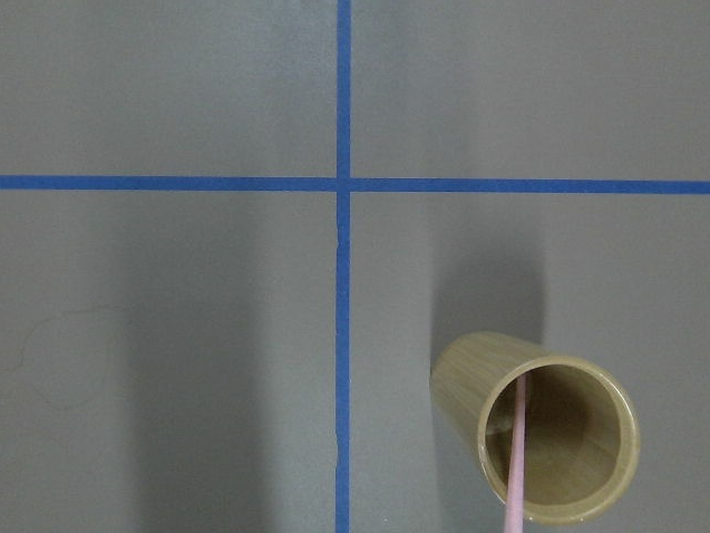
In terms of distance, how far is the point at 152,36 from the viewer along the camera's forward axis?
0.37 metres

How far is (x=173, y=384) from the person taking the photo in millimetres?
368

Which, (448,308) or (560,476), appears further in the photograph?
(448,308)

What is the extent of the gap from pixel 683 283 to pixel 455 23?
25.5 cm

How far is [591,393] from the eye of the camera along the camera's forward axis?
10.97 inches

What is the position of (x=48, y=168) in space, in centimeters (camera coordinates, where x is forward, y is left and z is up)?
(36.5, 21.8, 6.9)

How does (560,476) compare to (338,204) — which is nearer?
(560,476)

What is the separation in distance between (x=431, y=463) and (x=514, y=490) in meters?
0.13

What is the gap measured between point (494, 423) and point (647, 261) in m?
0.17

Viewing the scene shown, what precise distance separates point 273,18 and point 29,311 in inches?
10.71

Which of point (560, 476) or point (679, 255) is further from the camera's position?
point (679, 255)

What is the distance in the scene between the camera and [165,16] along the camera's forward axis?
1.208ft

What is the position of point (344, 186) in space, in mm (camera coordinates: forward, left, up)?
(373, 7, 58)

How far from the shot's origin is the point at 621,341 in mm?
379

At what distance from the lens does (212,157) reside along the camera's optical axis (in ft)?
1.21

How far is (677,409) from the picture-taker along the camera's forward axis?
380mm

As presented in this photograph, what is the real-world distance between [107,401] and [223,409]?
0.08m

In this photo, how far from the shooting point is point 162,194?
14.51 inches

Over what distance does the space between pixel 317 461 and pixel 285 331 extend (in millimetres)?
95

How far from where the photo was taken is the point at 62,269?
1.200ft

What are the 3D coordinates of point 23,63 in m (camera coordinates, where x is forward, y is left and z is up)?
(0.364, 0.235, 0.145)
